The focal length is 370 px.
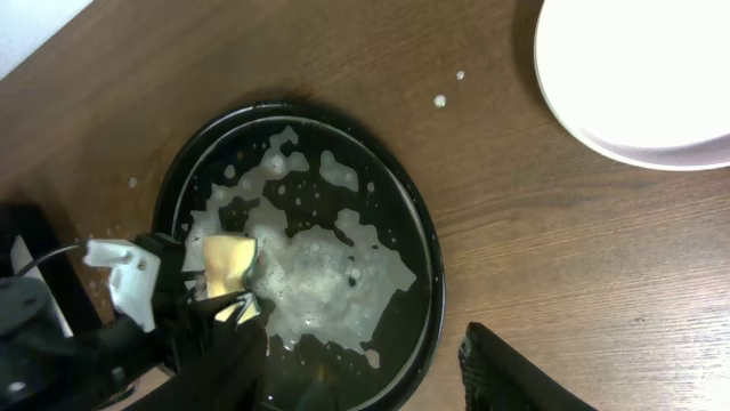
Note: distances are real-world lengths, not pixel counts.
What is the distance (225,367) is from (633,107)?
0.32 metres

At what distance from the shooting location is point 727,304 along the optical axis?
0.27 m

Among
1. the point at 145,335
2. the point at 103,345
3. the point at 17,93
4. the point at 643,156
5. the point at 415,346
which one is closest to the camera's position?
the point at 643,156

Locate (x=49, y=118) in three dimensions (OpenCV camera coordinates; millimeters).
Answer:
(-468, -130, 550)

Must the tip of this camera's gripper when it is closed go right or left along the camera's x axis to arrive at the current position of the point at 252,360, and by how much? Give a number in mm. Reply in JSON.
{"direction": "left", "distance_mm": 25}

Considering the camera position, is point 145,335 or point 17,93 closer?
point 145,335

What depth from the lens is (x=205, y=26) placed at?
42.2 cm

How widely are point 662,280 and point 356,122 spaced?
0.28m

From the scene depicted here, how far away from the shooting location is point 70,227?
55.6cm

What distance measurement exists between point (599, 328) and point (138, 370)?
14.97 inches

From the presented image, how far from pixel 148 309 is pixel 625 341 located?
386 mm

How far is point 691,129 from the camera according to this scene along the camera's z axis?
26.3 cm

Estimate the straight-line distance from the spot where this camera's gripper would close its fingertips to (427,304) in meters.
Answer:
0.27

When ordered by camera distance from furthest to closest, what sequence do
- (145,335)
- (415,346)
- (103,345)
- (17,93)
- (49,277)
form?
(17,93)
(49,277)
(415,346)
(145,335)
(103,345)

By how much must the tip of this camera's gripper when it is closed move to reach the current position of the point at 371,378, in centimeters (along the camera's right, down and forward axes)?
(1.0, 14.3, 28.4)

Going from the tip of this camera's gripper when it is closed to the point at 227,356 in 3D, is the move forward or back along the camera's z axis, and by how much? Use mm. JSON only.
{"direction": "back", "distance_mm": 23}

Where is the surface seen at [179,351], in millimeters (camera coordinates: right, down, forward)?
(-155, 124, 312)

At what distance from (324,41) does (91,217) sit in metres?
0.43

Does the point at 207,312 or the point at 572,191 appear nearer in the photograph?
the point at 572,191

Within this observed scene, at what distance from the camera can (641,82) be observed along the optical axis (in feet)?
0.89

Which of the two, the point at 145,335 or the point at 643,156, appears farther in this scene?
the point at 145,335

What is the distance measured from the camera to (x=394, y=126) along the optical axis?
34.9 centimetres

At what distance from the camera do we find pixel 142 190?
0.49 metres

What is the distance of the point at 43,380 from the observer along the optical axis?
0.24 meters

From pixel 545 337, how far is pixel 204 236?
1.242ft

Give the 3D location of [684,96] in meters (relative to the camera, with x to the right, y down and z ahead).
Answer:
(0.231, -0.077, 0.262)

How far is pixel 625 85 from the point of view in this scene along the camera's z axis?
0.901ft
